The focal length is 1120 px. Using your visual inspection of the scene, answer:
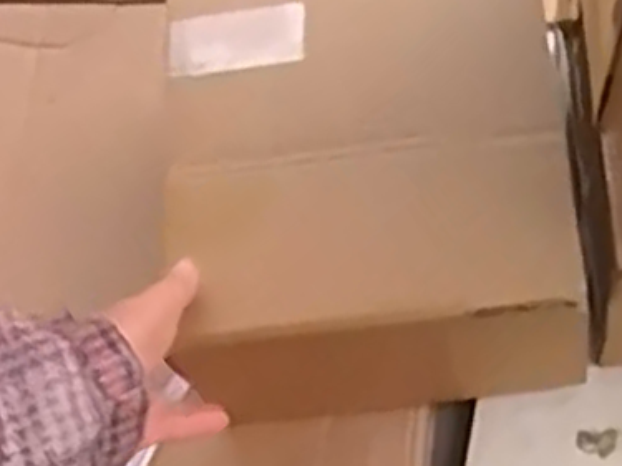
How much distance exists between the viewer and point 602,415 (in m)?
0.685

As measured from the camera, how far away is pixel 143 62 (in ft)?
2.961

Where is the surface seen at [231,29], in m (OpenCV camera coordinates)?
(-0.049, -0.127, 0.711)

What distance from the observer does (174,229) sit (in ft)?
2.121

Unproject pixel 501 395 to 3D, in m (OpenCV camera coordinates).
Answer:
(0.120, 0.102, 0.697)

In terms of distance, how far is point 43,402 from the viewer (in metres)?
0.467

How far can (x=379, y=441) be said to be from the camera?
0.704 metres

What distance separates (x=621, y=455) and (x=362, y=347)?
183 mm

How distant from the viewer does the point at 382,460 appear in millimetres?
699

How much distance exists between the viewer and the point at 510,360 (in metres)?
0.641

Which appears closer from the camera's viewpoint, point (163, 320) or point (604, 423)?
point (163, 320)

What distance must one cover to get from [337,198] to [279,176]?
1.43 inches

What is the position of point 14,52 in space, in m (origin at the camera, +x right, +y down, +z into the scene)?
(-0.235, -0.143, 0.913)

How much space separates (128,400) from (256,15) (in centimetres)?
29.2

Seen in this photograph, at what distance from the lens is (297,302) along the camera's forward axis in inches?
25.89

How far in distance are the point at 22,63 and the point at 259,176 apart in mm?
355

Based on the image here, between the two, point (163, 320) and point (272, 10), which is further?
point (272, 10)

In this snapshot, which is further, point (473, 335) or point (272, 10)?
point (272, 10)

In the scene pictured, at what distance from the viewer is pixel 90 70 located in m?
0.912

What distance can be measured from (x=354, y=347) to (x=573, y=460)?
164 mm

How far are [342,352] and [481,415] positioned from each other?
123 mm
